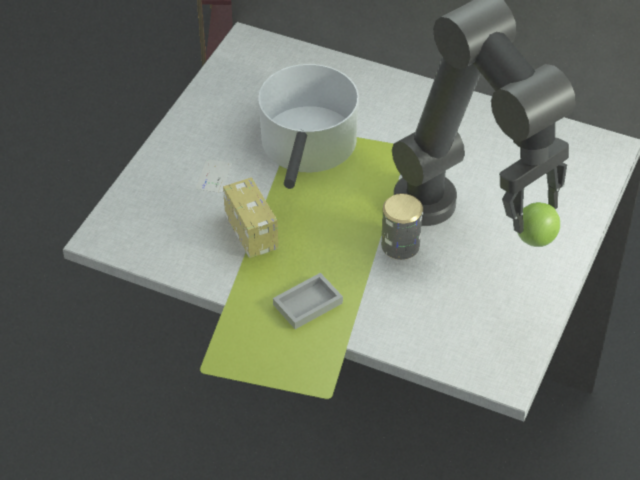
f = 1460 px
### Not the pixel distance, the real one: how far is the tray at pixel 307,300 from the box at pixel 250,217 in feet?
0.6

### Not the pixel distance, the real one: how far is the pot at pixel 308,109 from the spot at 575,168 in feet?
1.8

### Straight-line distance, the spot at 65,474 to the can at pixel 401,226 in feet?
4.0

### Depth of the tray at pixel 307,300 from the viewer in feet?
8.9

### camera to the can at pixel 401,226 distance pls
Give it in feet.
8.9

